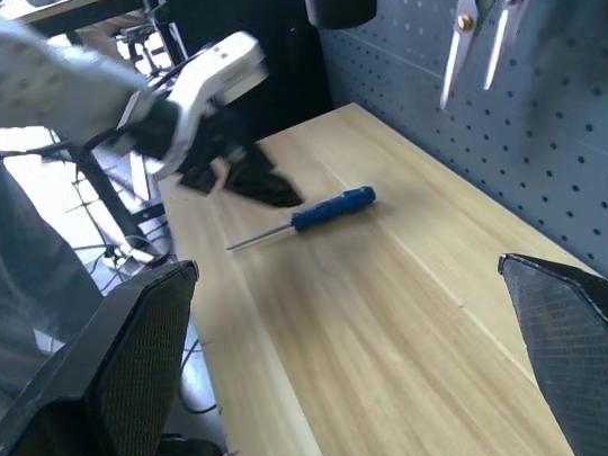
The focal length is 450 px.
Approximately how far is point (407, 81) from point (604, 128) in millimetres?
245

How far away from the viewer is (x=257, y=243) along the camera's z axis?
44.5cm

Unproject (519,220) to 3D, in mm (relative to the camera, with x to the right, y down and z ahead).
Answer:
(189, -7, 387)

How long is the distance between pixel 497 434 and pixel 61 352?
26.4 centimetres

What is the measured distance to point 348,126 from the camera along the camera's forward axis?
589 mm

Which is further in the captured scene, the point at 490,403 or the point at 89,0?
the point at 89,0

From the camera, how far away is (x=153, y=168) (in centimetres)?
32.8

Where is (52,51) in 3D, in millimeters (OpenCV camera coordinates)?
(-151, -107, 268)

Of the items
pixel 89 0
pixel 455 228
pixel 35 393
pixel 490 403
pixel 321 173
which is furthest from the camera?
pixel 89 0

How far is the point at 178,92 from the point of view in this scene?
32.8 centimetres

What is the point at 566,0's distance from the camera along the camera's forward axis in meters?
0.263

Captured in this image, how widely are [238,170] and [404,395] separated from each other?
20.8 centimetres

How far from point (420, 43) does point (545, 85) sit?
0.527ft

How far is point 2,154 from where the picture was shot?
0.980ft

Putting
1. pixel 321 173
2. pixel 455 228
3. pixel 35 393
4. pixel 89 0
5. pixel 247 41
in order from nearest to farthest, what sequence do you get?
pixel 35 393, pixel 247 41, pixel 455 228, pixel 321 173, pixel 89 0

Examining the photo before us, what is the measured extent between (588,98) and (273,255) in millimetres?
278

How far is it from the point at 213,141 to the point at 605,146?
26.8cm

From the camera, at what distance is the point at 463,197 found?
0.427m

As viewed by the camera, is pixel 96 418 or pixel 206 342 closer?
pixel 96 418

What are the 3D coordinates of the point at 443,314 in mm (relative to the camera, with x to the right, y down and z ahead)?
(103, 65, 328)

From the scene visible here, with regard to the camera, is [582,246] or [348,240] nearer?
[582,246]

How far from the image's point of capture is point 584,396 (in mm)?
73

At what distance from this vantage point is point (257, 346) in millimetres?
349
